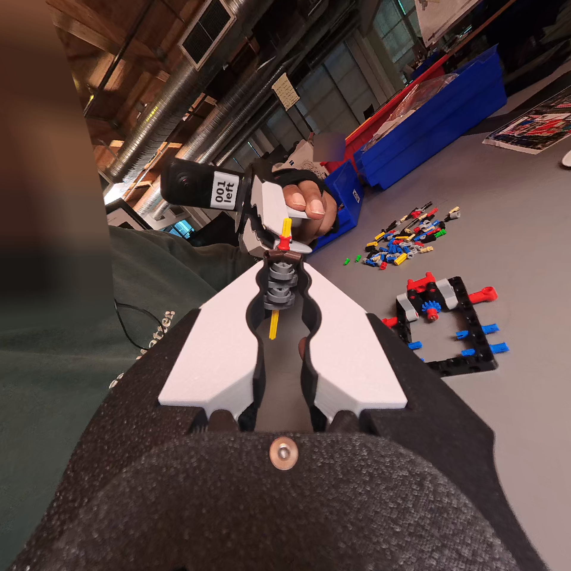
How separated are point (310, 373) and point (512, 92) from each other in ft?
2.442

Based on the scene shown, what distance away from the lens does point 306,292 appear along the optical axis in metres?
0.107

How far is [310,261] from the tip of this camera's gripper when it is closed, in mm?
409

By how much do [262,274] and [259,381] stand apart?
59 millimetres

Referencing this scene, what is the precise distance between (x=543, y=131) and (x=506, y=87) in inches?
11.62

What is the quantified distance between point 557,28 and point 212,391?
500.3 cm

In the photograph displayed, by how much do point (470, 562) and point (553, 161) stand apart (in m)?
0.375

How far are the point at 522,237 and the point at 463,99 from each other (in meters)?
0.450

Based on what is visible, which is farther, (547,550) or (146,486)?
(547,550)

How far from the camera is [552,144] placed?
0.906 ft

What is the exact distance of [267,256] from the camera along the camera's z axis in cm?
14.5

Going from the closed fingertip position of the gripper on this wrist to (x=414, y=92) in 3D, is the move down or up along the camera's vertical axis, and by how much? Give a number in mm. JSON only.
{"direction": "up", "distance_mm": 483}

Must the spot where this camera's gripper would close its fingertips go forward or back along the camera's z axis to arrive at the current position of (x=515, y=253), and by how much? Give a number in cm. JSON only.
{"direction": "forward", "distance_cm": 4.4}

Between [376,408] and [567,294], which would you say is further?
[567,294]

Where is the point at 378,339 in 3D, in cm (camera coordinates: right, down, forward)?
(3.2, 1.8, 8.2)

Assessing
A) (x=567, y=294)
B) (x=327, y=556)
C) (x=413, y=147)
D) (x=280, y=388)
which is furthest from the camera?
(x=413, y=147)

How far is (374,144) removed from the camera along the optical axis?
1.794ft

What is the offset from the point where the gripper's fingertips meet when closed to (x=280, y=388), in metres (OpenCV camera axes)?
(-0.006, 0.131, 0.118)

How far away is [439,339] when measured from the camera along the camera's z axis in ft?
0.604

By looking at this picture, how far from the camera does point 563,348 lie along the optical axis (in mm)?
130

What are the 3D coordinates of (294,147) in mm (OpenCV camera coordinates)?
(56, -883, 1528)

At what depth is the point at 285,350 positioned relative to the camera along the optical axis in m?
0.326

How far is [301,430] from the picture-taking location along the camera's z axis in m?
0.206

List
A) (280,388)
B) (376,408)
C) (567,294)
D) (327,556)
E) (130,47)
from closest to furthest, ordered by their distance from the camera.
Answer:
(327,556) < (376,408) < (567,294) < (280,388) < (130,47)

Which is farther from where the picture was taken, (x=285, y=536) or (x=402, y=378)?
(x=402, y=378)

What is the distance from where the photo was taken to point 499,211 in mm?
249

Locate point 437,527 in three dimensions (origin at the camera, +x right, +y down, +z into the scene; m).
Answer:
(0.026, 0.041, 0.040)
